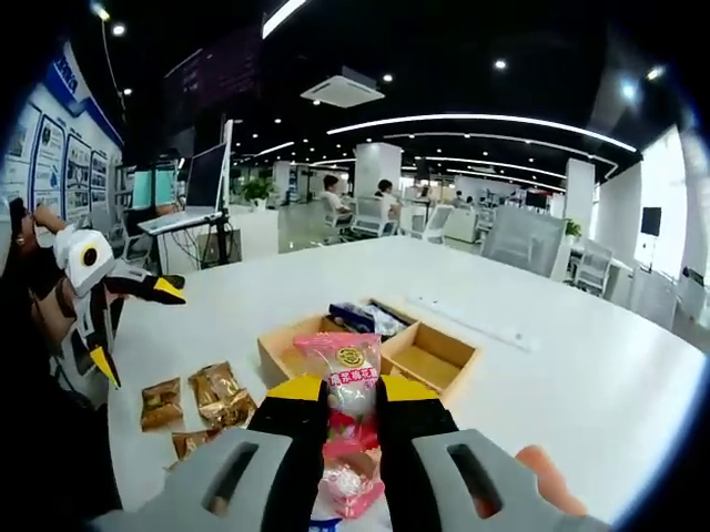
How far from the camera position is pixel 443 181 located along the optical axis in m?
5.066

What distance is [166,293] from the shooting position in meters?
0.217

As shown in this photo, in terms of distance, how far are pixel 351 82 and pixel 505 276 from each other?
117.11 inches

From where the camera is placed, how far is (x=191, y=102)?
547 mm

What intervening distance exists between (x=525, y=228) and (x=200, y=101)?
61.70 inches

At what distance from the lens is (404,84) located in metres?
2.622

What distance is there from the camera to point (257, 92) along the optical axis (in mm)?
510

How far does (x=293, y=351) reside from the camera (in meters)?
0.301

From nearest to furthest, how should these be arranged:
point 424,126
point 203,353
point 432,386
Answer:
point 432,386 < point 203,353 < point 424,126

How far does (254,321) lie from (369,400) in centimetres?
33.2

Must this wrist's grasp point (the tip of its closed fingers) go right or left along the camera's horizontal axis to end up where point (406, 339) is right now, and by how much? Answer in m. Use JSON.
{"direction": "right", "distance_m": 0.063}

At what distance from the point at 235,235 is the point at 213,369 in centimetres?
182.6

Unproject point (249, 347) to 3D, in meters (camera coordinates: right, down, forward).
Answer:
(-0.152, 0.114, 0.306)

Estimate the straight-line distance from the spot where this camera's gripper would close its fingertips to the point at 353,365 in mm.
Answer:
25

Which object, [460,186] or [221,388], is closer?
[221,388]

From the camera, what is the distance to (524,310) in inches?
17.43

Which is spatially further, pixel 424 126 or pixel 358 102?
pixel 424 126

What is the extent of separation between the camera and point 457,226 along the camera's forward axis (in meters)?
4.338

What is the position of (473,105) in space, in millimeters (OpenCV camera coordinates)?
(1957, -2675, 2731)

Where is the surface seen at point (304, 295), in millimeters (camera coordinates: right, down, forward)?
(-101, 53, 481)

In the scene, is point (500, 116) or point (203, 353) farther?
point (500, 116)

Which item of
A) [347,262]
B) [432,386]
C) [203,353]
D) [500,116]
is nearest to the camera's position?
[432,386]

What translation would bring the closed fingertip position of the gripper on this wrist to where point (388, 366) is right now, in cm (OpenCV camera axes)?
(2.9, 5.2, 11.5)

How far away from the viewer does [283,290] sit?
49.6 centimetres

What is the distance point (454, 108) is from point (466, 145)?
70.82 inches

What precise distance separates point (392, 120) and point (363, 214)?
2.239 meters

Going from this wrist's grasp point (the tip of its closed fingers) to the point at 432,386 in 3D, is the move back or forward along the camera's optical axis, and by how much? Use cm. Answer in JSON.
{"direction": "forward", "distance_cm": 7.7}
